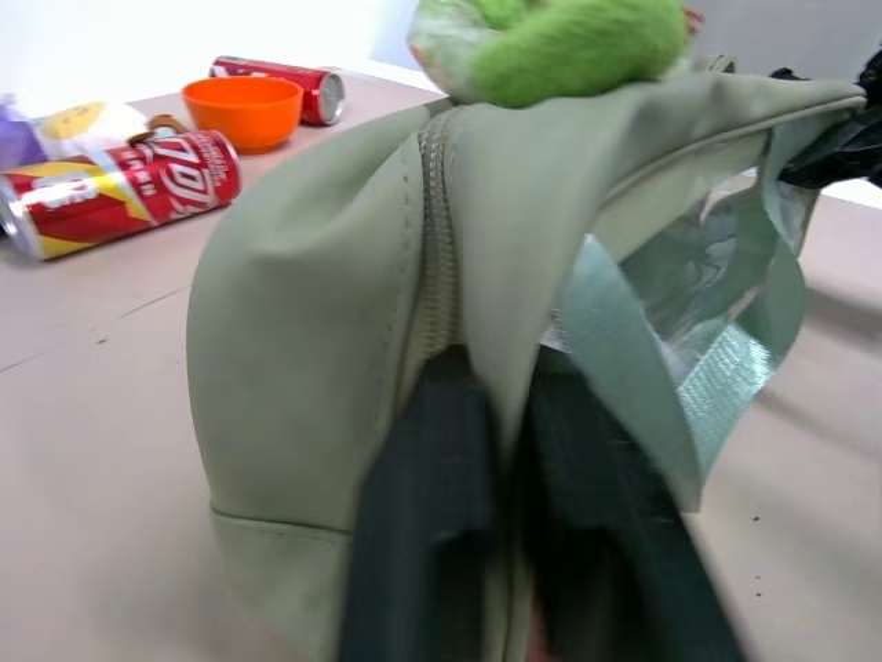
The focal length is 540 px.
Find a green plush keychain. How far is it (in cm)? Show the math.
Location: (516, 54)
Opposite edges: (414, 53), (680, 53)
Size in pixels = 680 - 414 = 266 px
True size ~ 5.8 cm
Distance from the camera = focal length * true size / size in pixels = 540 * 5.8 / 266 = 11.8 cm
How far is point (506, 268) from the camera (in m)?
0.084
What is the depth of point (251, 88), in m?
0.540
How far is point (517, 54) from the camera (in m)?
0.111
